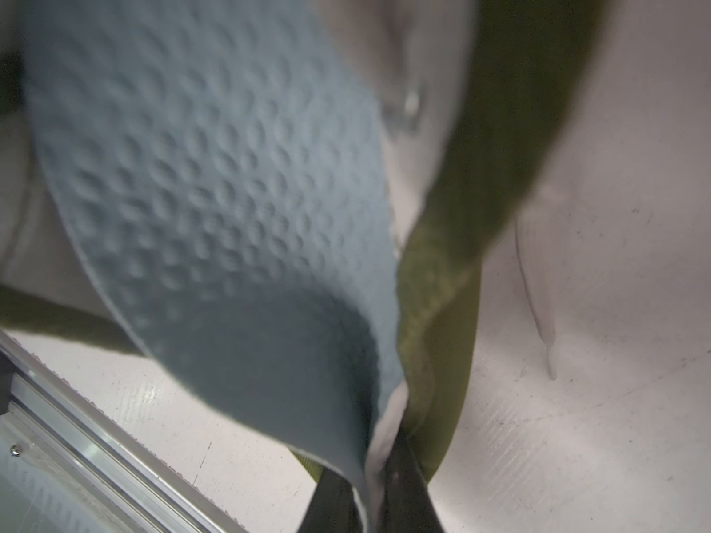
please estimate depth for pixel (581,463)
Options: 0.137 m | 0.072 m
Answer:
0.137 m
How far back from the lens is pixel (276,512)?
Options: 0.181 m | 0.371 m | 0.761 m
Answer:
0.181 m
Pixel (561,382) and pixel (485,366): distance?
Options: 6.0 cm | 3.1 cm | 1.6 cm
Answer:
3.1 cm
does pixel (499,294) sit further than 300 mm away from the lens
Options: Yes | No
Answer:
No
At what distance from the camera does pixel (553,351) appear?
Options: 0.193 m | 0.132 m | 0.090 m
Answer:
0.132 m
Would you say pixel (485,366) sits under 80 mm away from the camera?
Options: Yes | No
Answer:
No
